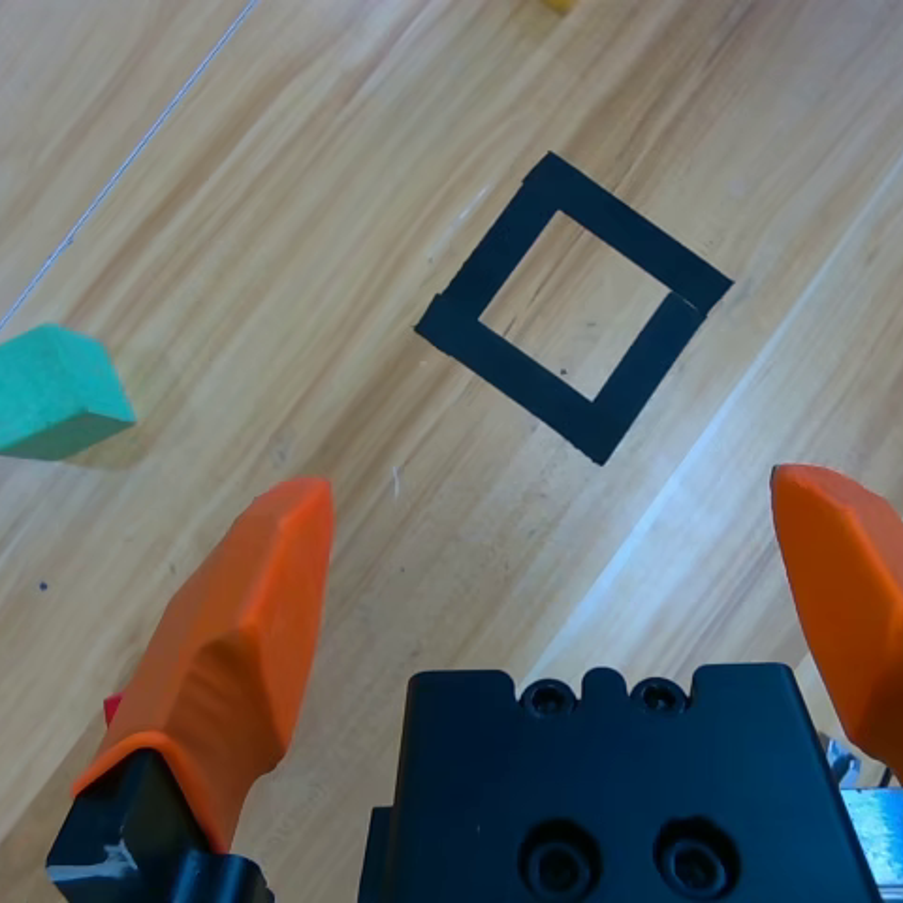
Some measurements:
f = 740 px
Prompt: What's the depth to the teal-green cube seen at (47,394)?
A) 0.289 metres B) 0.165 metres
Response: A) 0.289 metres

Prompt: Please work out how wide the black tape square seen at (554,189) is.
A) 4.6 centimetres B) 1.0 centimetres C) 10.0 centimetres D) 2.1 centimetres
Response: C) 10.0 centimetres

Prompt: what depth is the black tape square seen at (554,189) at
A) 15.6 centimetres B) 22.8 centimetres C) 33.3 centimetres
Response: C) 33.3 centimetres

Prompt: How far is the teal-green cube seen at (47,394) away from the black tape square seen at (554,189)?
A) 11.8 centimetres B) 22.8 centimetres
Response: B) 22.8 centimetres

